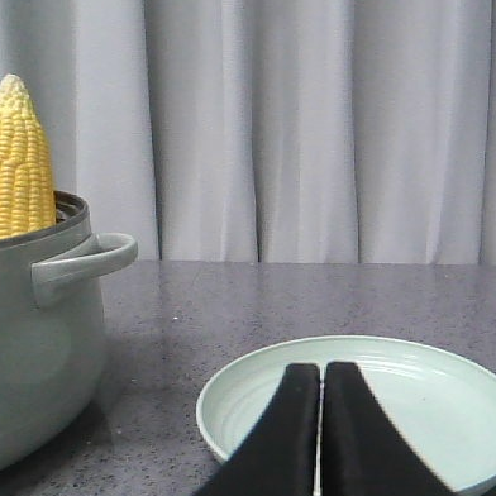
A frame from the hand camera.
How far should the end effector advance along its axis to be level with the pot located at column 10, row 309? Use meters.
The pot located at column 10, row 309 is 0.18 m ahead.

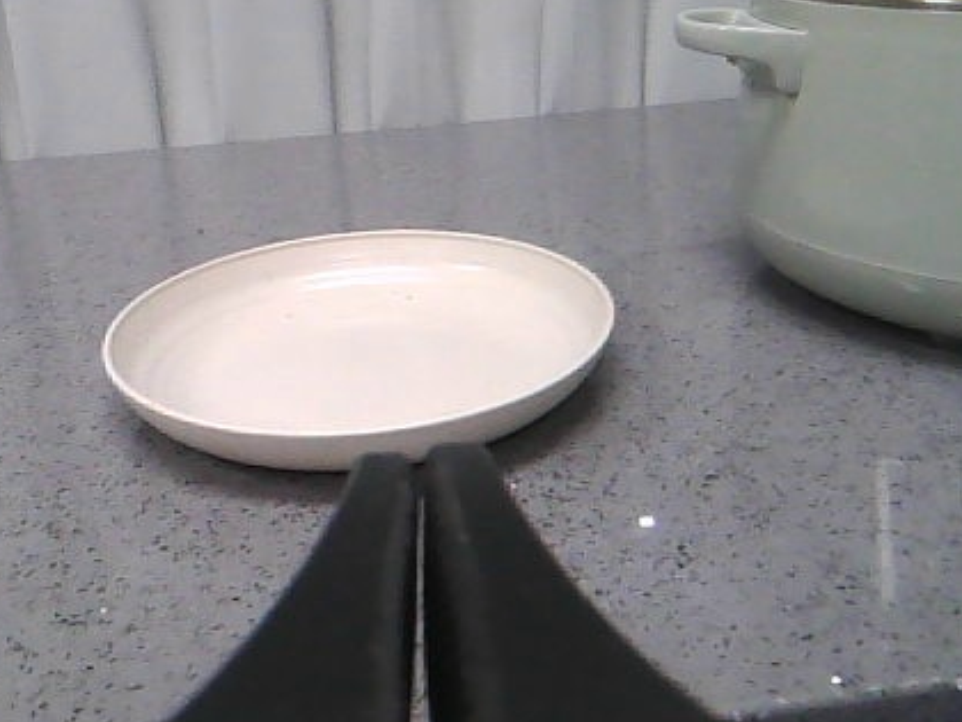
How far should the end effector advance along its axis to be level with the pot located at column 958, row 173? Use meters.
The pot located at column 958, row 173 is 0.27 m ahead.

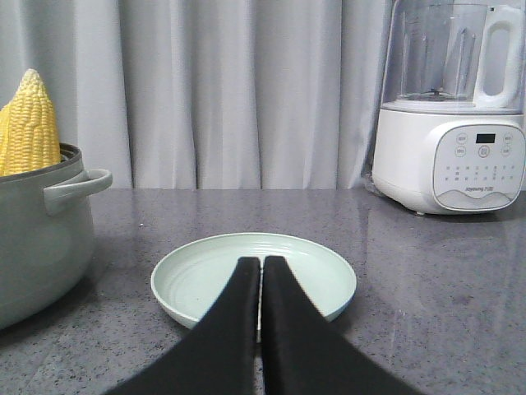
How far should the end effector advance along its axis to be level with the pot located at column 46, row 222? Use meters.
The pot located at column 46, row 222 is 0.21 m ahead.

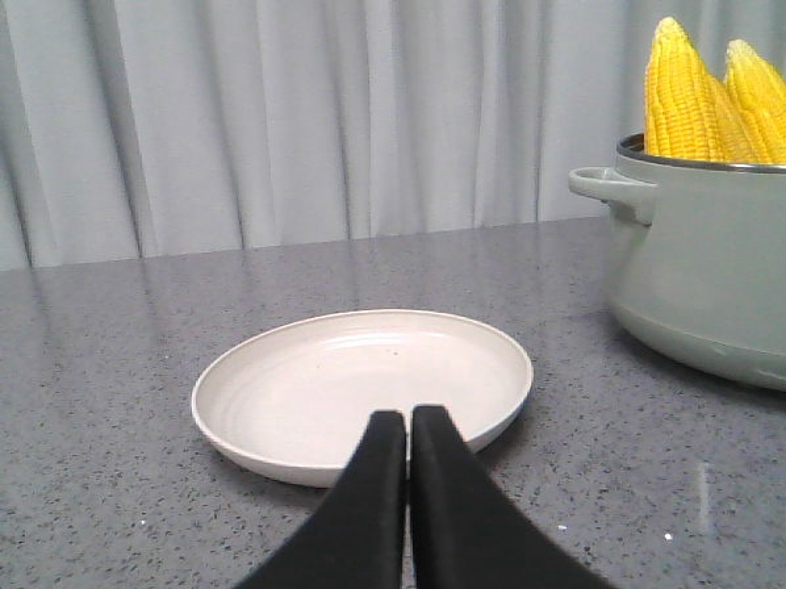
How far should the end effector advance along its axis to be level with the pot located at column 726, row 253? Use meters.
The pot located at column 726, row 253 is 0.23 m ahead.

